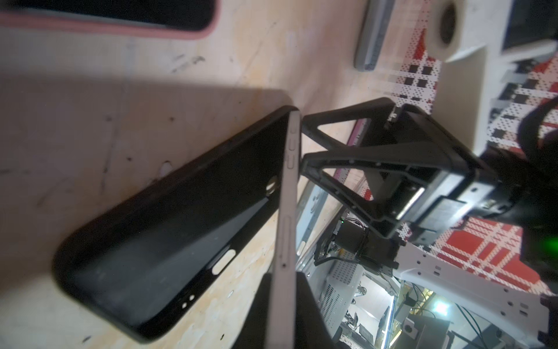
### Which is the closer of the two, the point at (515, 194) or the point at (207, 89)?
The point at (207, 89)

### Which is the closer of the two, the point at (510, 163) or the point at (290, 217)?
The point at (290, 217)

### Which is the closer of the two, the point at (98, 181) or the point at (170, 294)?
The point at (98, 181)

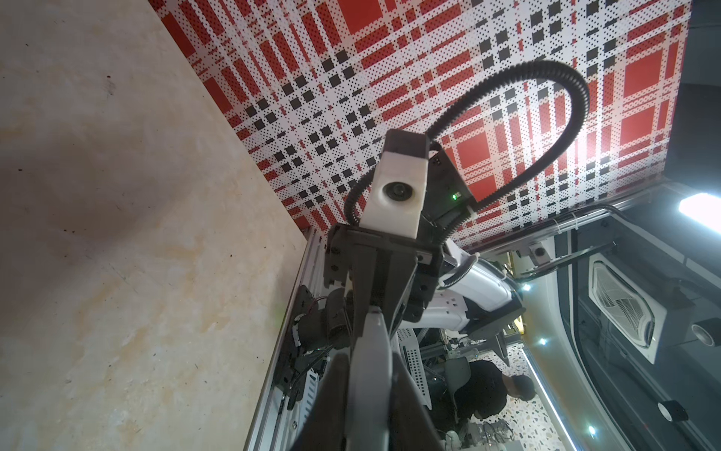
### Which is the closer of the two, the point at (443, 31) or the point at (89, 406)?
The point at (89, 406)

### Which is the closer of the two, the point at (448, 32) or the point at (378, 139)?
The point at (448, 32)

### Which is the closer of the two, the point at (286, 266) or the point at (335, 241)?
The point at (335, 241)

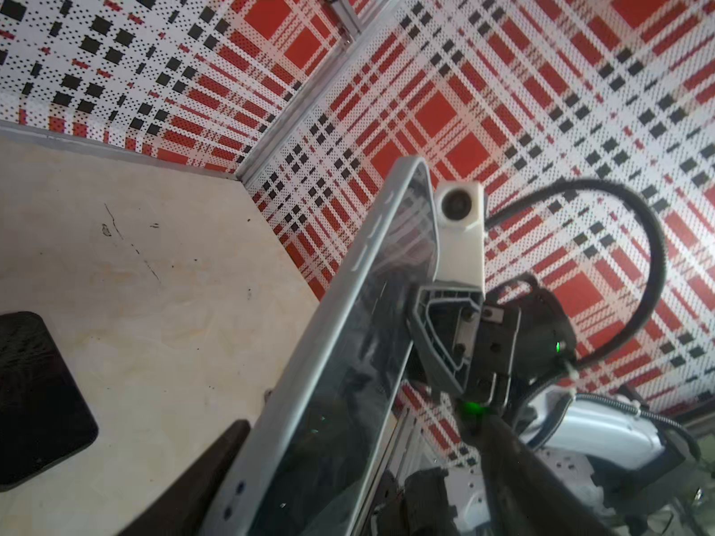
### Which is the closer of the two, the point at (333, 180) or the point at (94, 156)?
The point at (94, 156)

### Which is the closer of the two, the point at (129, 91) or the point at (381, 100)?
The point at (129, 91)

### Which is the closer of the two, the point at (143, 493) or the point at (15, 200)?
The point at (143, 493)

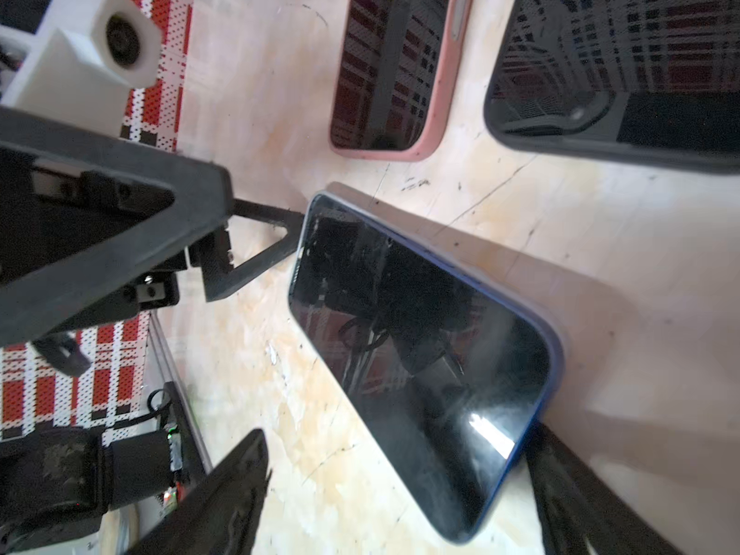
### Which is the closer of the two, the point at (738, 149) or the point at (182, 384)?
The point at (738, 149)

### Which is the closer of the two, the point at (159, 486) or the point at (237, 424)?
The point at (237, 424)

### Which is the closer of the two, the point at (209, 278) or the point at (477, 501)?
The point at (477, 501)

